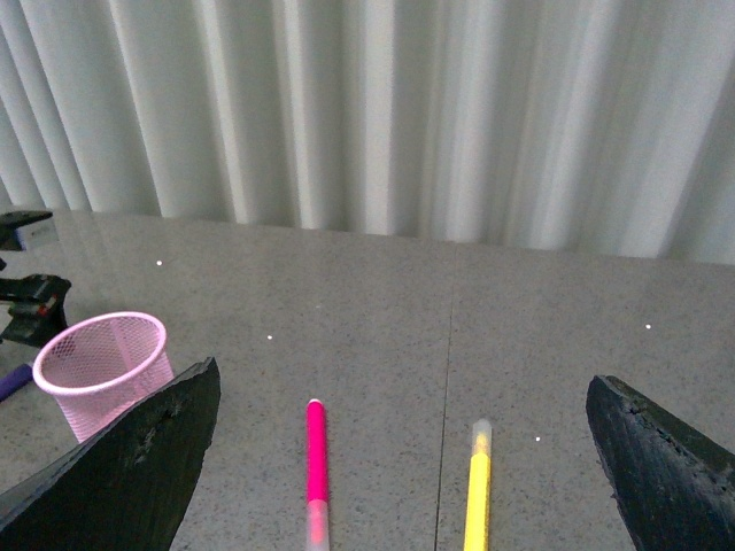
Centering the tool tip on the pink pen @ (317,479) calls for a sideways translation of 45 millimeters left.
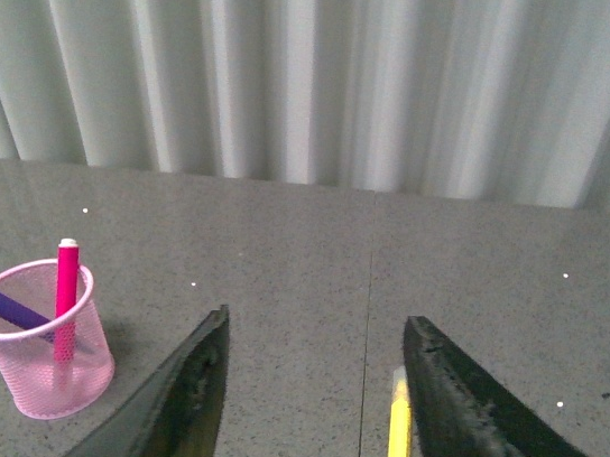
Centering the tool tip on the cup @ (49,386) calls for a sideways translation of 176 millimeters left.
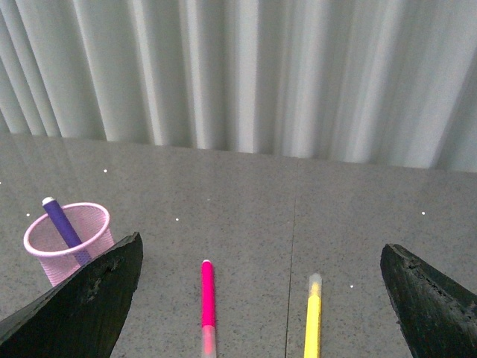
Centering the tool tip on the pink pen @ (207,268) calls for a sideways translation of 48 millimeters left.
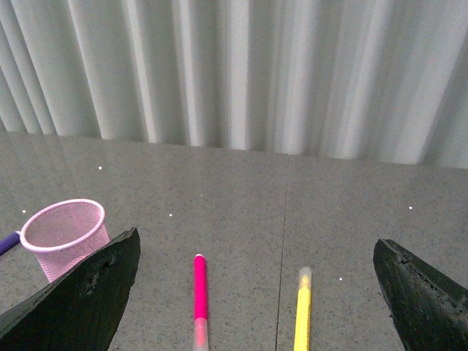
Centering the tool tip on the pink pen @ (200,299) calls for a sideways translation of 47 millimeters left.
